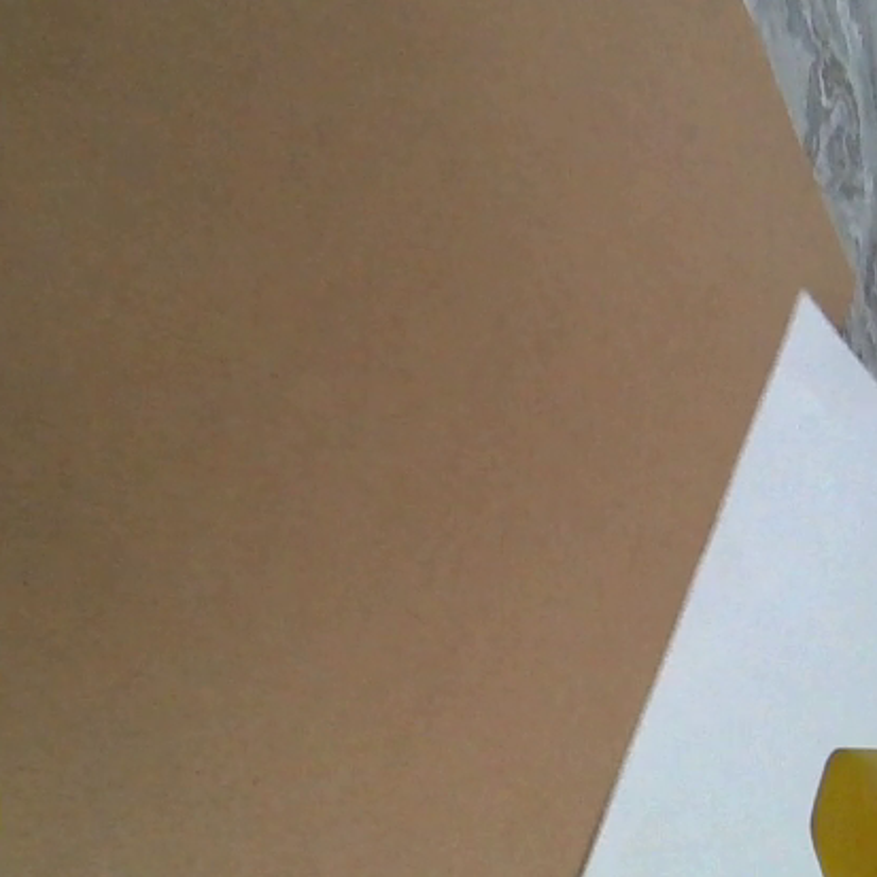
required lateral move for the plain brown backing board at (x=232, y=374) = left
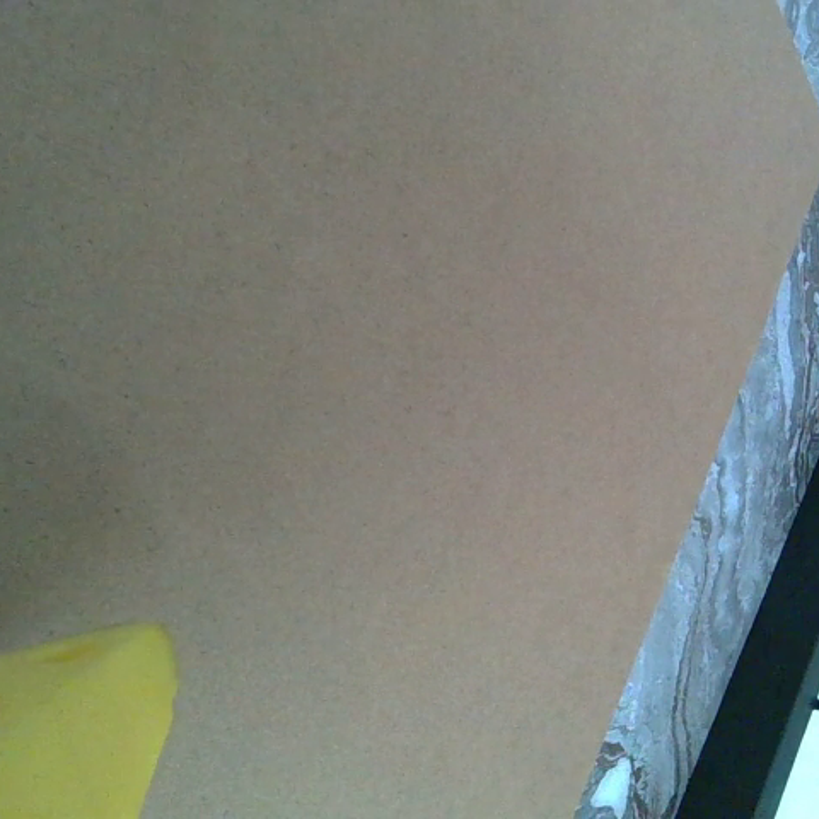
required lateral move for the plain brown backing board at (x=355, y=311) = left
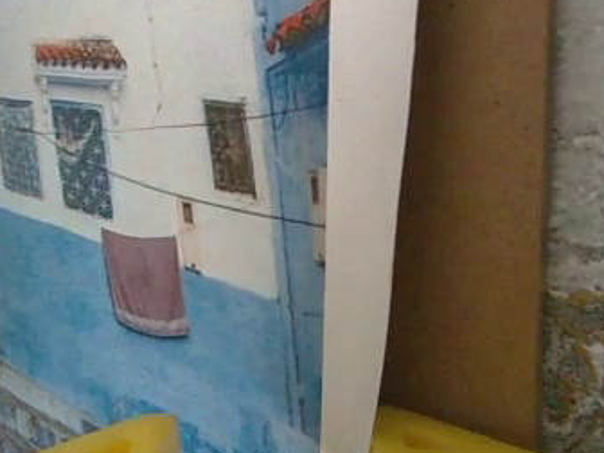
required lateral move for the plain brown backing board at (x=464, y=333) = right
